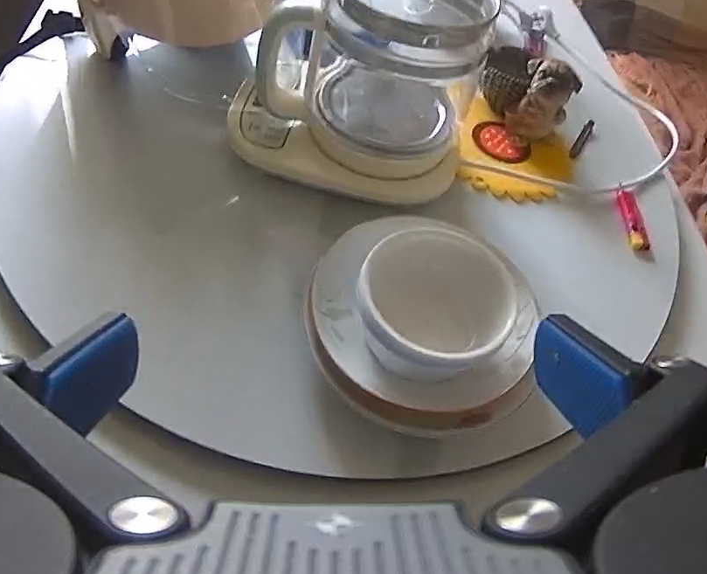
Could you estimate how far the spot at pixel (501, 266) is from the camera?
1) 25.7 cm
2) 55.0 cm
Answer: 2
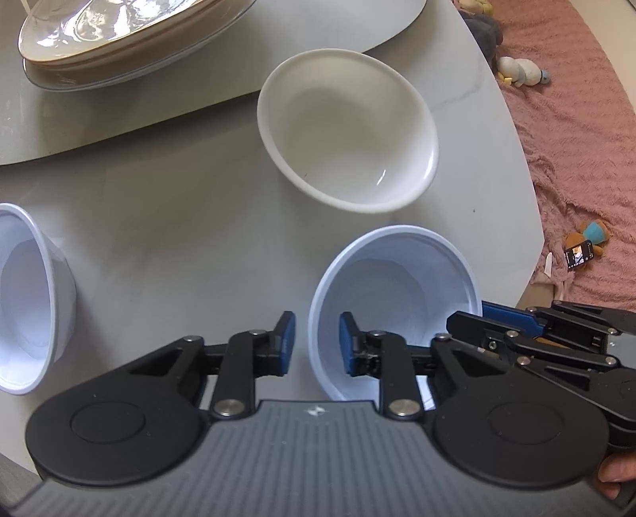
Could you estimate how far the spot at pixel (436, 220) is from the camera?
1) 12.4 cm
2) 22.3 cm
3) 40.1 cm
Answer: 2
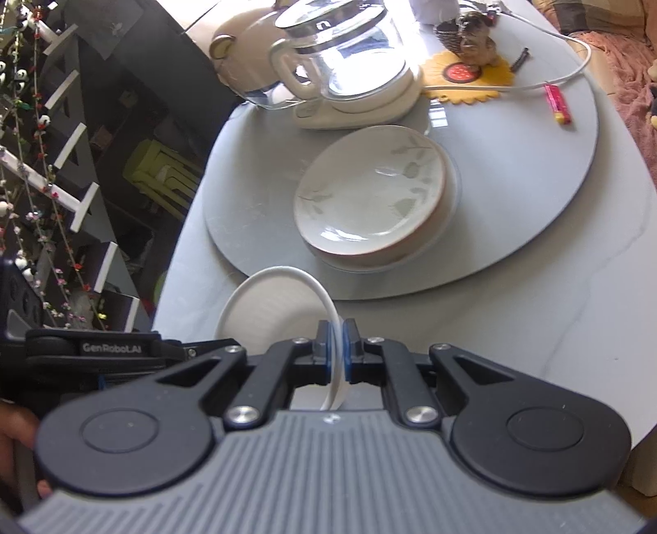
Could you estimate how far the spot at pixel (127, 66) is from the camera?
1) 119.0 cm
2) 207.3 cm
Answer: 1
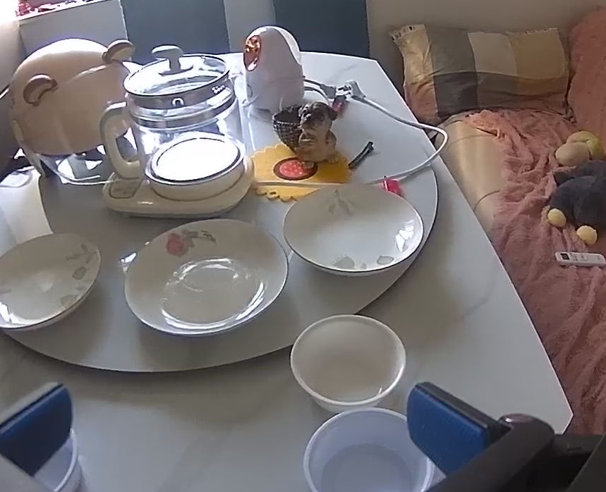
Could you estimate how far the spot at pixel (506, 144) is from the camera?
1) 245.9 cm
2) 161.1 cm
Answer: 2
